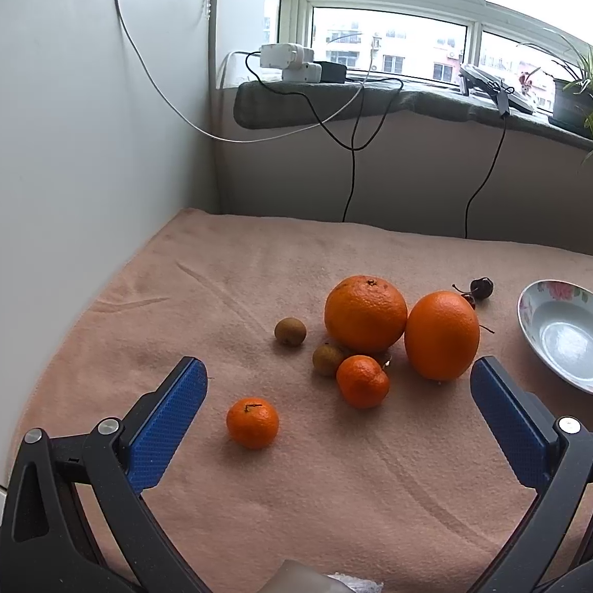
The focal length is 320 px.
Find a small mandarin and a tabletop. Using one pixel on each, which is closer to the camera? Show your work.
Small mandarin: pixel (363, 381), depth: about 21.3 cm
Tabletop: pixel (395, 490), depth: about 17.3 cm
Compare the depths: 17.3 < 21.3
Closer to the camera: tabletop
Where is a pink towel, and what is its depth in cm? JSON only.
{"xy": [253, 266], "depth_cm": 36.9}
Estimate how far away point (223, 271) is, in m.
0.357
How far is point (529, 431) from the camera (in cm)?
6.4
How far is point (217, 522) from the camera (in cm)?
14.3
